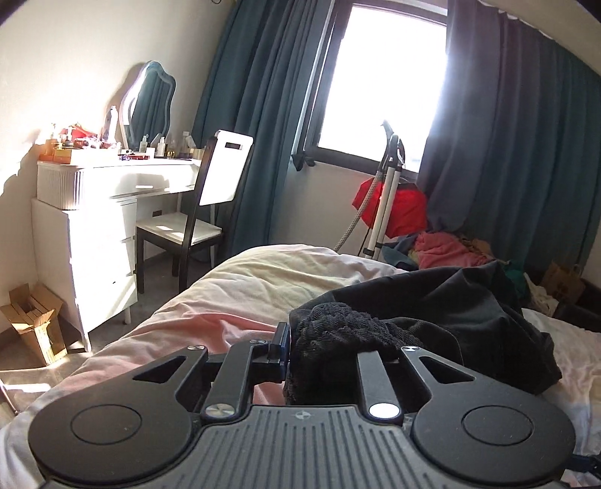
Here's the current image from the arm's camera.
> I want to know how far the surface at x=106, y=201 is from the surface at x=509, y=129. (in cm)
217.5 cm
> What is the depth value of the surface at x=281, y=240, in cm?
192.7 cm
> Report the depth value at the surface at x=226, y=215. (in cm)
173.0 cm
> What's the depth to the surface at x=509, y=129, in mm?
1279 mm
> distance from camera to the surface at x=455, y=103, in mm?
1341 mm
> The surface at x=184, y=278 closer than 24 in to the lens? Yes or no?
No
